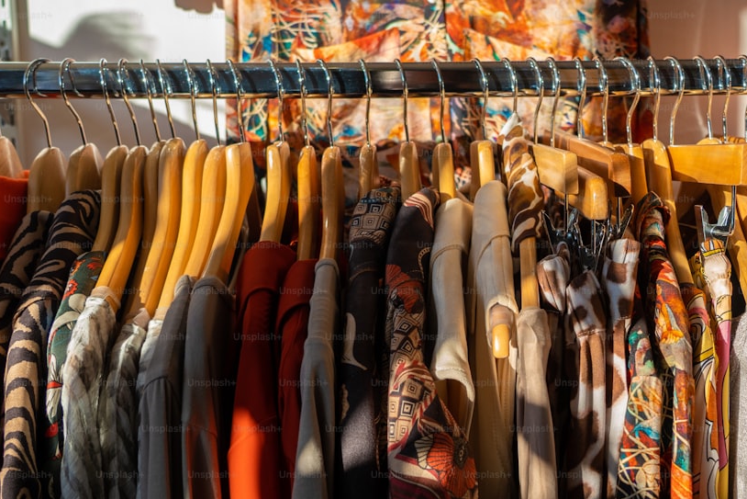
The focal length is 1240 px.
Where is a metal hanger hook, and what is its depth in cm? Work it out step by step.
Pixel: (634, 99)
Opposite edges: (630, 149), (631, 62)
Size in pixels = sqrt((631 - 630)**2 + (149 - 62)**2) = 87 px
Actual size ~ 9.2 cm
Distance = focal length * actual size / size in pixels = 1240 * 9.2 / 87 = 131.1 cm
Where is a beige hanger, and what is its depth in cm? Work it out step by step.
Pixel: (232, 198)
Opposite edges: (223, 282), (232, 63)
Size in pixels = sqrt((232 - 223)**2 + (282 - 63)**2) = 219 px
Actual size ~ 22.4 cm
Distance = focal length * actual size / size in pixels = 1240 * 22.4 / 219 = 126.8 cm
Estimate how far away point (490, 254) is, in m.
1.18
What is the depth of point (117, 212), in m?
1.29
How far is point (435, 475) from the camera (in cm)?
108.0
